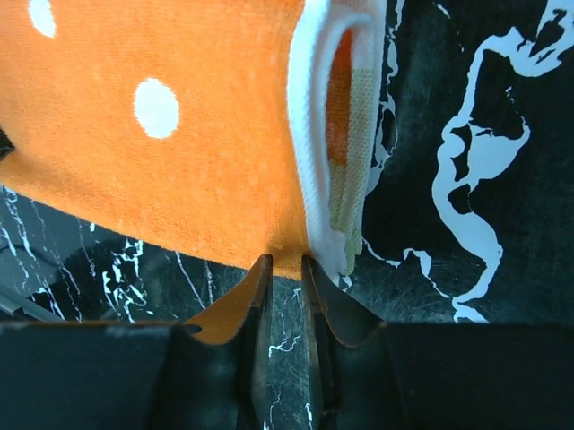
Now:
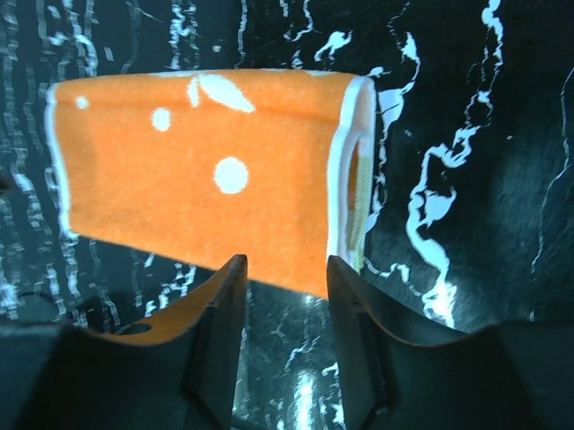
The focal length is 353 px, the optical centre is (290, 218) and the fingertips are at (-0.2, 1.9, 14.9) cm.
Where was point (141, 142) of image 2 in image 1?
[32, 56]
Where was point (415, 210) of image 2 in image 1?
[450, 162]
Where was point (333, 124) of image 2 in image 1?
[292, 8]
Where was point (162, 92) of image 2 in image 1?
out of view
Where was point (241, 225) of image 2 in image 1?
[181, 186]
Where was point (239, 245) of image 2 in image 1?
[184, 214]
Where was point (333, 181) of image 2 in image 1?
[299, 126]
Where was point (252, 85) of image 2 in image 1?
out of view
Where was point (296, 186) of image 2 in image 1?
[248, 130]
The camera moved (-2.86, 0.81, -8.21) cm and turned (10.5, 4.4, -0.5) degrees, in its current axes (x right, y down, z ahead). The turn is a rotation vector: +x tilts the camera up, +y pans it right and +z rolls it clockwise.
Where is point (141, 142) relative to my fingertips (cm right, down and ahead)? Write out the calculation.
Match in image 1: (32, 56)
Lens distortion: small
Corrected for the turn = (32, 56) rotated by (-10.5, -4.4, 0.5) degrees = (8, 120)
Disparity in x = 8 - 141 = -133 px
Pixels from centre = 8 - 290 = -282 px
Depth = (focal length * move right - pixels from centre * move ahead) / disparity = (353 * (-2.86) - (-282) * (-8.21)) / (-133) = (-1009.58 - 2315.22) / (-133) = -3324.8 / (-133) = 25.0 cm
Right of the camera = (x - centre x) * depth / focal length = (141 - 290) * 25.0 / 353 = -10.6 cm
Down from the camera = (y - centre y) * depth / focal length = (142 - 218) * 25.0 / 353 = -5.4 cm
Offset = (right, down, depth) - fingertips = (-10.6, -5.4, 25.0) - (-0.2, 1.9, 14.9) = (-10.4, -7.3, 10.1) cm
Would the fingertips close on that exact spot? no
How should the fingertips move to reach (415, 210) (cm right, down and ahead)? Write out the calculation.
Match in image 1: (450, 162)
Lens distortion: small
Corrected for the turn = (450, 162) rotated by (-10.5, -4.4, 0.5) degrees = (417, 229)
Disparity in y = 229 - 210 = 19 px
Pixels from centre = 229 - 218 = 11 px
Depth = (focal length * move down - pixels from centre * move ahead) / disparity = (353 * 0.81 - 11 * (-8.21)) / 19 = (285.93 - (-90.31)) / 19 = 376.24 / 19 = 19.8 cm
Right of the camera = (x - centre x) * depth / focal length = (415 - 290) * 19.8 / 353 = 7.0 cm
Down from the camera = (y - centre y) * depth / focal length = (210 - 218) * 19.8 / 353 = -0.4 cm
Offset = (right, down, depth) - fingertips = (7.0, -0.4, 19.8) - (-0.2, 1.9, 14.9) = (7.2, -2.3, 4.9) cm
Would the fingertips close on that exact spot? no
